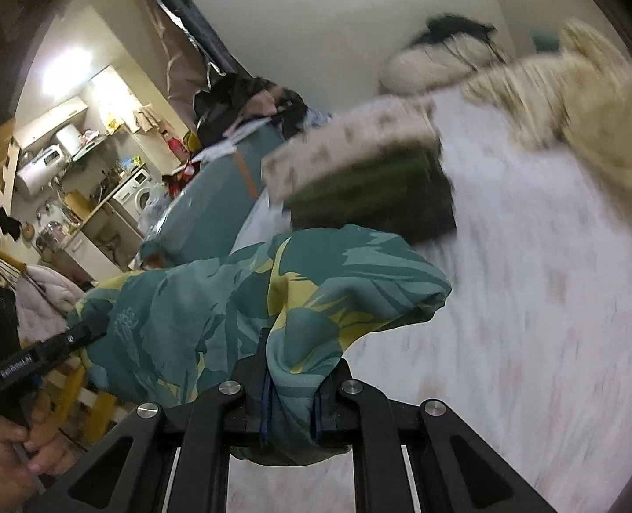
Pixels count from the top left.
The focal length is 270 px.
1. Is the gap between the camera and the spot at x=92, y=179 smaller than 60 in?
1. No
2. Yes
1
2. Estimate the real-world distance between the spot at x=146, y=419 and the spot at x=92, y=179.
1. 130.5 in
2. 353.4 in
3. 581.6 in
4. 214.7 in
1
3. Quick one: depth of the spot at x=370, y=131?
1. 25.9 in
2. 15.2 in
2
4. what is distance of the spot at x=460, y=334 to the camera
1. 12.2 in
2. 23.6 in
1
